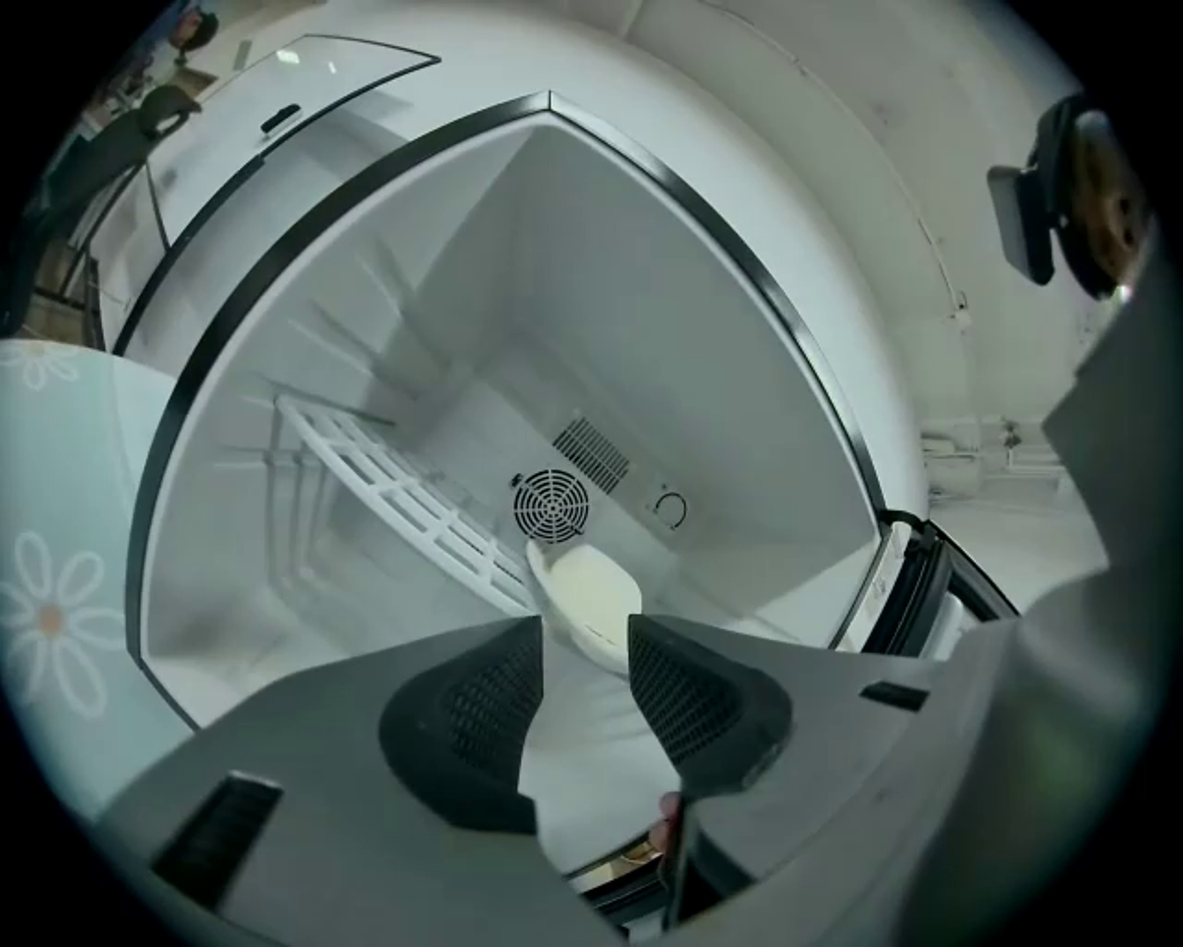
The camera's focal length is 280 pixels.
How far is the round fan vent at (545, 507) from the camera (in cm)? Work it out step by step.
Actual span ~ 7.8 cm
Edge pixels: (515, 513), (588, 499)
Apparent span = sqrt((588 - 515)**2 + (513 - 499)**2) = 74 px
Distance = focal length * actual span / apparent span = 280 * 7.8 / 74 = 29.5 cm
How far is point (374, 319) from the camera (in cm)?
11.7
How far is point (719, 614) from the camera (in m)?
0.236
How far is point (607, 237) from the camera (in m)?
0.130
